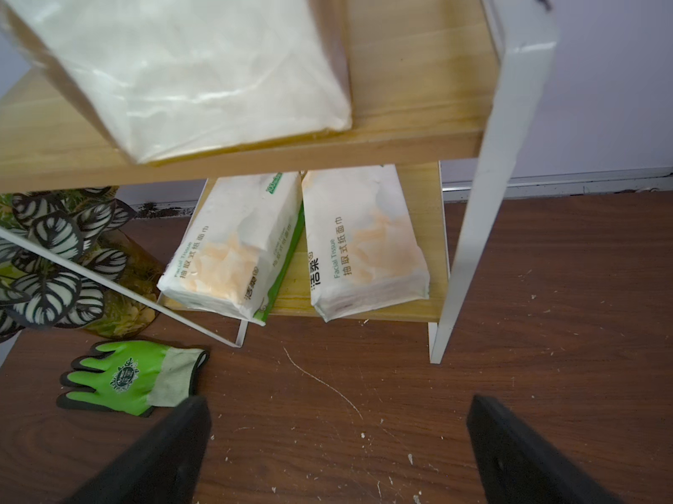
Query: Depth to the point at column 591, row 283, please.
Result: 0.387 m
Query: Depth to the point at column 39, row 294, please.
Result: 0.250 m
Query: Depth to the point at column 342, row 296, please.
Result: 0.205 m
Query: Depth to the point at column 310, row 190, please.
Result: 0.244 m
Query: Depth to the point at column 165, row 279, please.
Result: 0.214 m
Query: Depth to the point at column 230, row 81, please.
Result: 0.078 m
